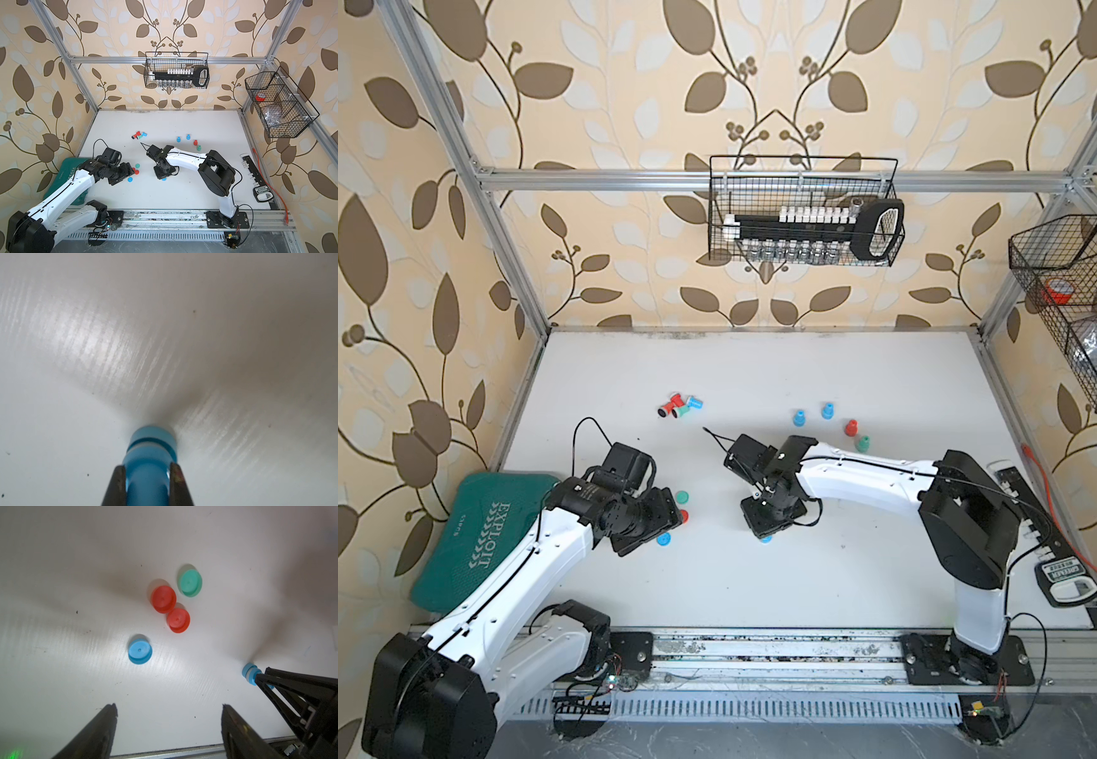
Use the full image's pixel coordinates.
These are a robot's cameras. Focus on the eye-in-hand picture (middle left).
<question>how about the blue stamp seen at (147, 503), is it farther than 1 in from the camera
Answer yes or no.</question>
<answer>yes</answer>
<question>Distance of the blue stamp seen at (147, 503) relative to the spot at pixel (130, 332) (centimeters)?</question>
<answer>about 6.1 cm</answer>
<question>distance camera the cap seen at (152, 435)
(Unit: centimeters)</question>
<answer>about 11.3 cm</answer>
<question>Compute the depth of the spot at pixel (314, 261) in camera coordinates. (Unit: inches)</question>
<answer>about 3.3 in</answer>
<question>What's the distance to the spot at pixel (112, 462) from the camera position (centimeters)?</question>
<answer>about 12.9 cm</answer>
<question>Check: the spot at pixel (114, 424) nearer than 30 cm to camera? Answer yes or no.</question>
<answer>yes</answer>
